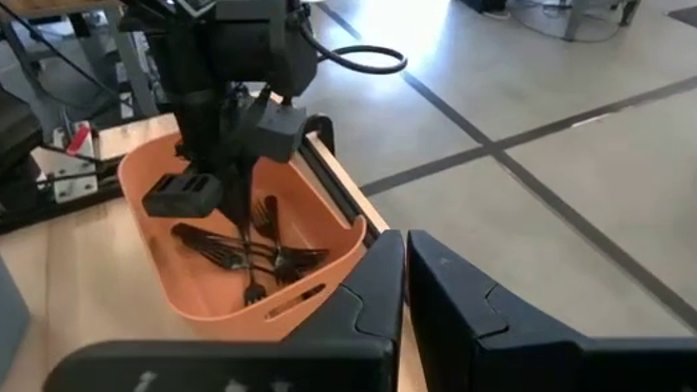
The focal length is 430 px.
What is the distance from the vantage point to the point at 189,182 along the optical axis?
36.7 centimetres

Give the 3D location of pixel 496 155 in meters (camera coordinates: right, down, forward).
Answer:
(0.709, -0.195, 2.040)

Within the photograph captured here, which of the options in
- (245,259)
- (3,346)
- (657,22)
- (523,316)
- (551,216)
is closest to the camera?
(523,316)

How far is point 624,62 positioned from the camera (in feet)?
8.930

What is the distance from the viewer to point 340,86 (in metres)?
2.594

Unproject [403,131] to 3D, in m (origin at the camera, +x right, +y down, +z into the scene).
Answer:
(0.283, -0.334, 2.218)

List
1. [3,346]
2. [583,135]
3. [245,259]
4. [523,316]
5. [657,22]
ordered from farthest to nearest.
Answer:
[657,22]
[583,135]
[245,259]
[3,346]
[523,316]

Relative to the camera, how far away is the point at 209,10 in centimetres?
31.8

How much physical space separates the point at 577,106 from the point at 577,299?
134.0 centimetres

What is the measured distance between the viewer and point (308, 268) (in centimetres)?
51.5

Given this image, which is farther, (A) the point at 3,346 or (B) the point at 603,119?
(B) the point at 603,119

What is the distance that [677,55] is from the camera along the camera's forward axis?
2.776m

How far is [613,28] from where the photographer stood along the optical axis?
3.114 m

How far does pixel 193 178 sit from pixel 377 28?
10.289 ft

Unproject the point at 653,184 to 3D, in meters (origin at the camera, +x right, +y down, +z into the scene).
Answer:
(1.360, -0.050, 1.852)

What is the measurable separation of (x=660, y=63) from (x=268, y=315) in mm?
3292

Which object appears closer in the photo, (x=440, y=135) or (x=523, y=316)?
(x=523, y=316)

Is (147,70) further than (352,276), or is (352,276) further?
(147,70)

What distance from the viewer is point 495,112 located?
2325mm

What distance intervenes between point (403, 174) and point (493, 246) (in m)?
0.531

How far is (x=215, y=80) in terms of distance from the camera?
36.0 centimetres

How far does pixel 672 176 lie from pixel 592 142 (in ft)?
1.237

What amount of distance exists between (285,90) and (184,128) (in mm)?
103
